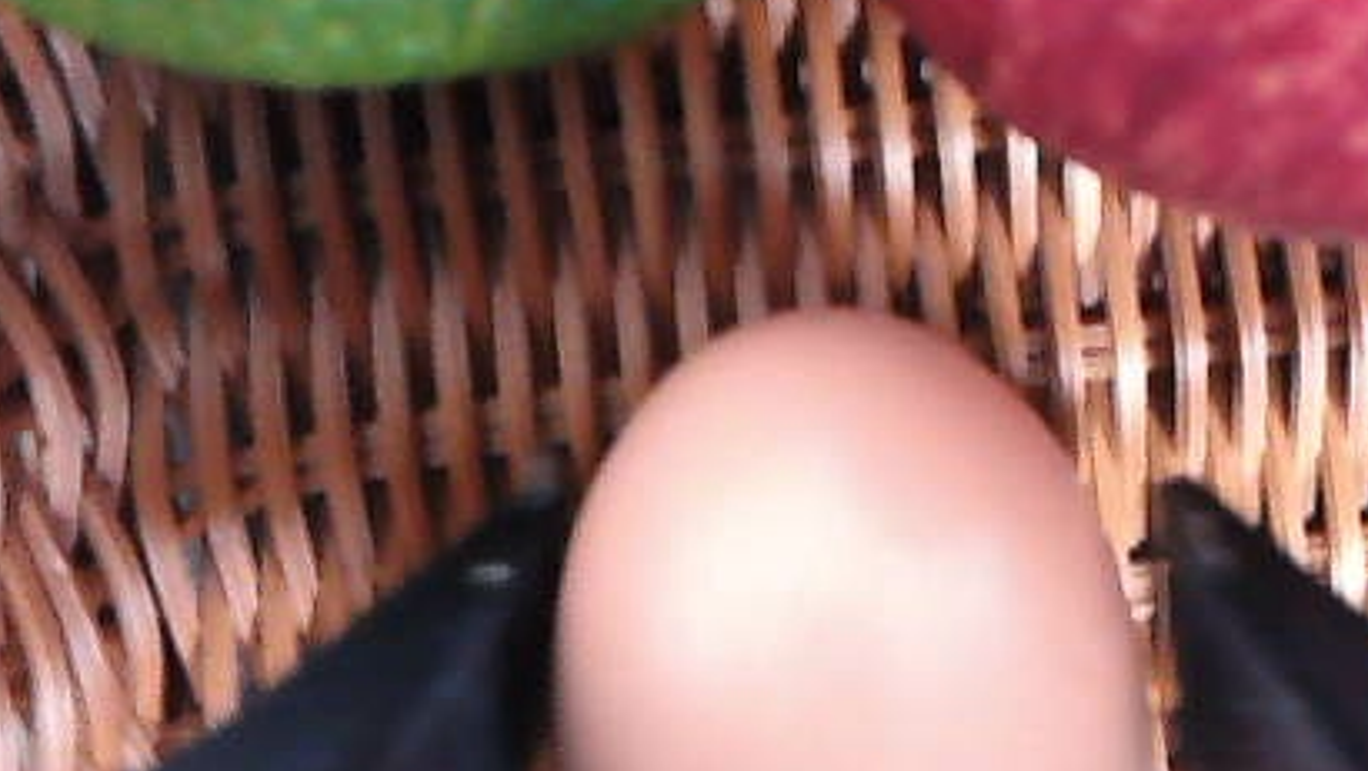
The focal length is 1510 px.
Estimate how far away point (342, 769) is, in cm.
8.2
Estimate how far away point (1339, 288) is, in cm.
13.3
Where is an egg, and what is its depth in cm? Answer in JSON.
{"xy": [855, 705], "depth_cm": 9.4}
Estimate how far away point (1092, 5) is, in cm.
6.4
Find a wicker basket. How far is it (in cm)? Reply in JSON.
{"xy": [145, 355], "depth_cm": 12.8}
